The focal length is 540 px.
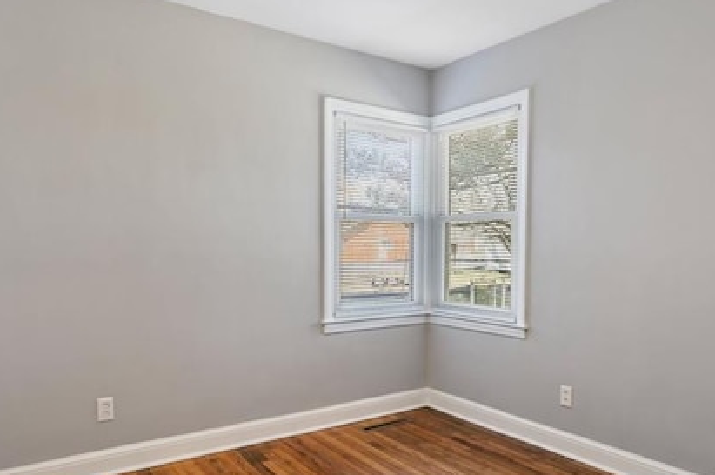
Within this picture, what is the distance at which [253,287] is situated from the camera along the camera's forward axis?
3.43 meters

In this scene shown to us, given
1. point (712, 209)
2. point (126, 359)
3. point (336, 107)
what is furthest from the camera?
point (336, 107)

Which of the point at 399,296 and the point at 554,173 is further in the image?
the point at 399,296

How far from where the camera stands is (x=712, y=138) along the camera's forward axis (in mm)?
2541

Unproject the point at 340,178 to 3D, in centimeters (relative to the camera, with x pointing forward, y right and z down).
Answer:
(381, -11, -40)

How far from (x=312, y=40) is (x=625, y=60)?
1.93 metres

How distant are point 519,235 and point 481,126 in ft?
2.86

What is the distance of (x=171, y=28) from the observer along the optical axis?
3.20m

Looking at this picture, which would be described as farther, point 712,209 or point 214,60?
point 214,60

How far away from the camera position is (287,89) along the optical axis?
11.8ft

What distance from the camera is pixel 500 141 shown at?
3717 millimetres

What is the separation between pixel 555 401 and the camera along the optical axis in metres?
3.18

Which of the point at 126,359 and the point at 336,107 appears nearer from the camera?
the point at 126,359

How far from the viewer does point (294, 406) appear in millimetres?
3550

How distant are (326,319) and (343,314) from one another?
6.7 inches

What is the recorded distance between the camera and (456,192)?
13.3 feet

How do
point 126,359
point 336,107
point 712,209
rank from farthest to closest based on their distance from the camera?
point 336,107 > point 126,359 > point 712,209

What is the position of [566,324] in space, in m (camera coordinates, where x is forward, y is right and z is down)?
(3.17, 1.26, 0.53)

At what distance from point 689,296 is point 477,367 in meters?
1.53

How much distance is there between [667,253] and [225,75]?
268 centimetres

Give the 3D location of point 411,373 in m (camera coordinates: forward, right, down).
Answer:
(4.09, 0.42, 1.05)

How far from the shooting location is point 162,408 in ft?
10.2

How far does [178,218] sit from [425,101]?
2091mm
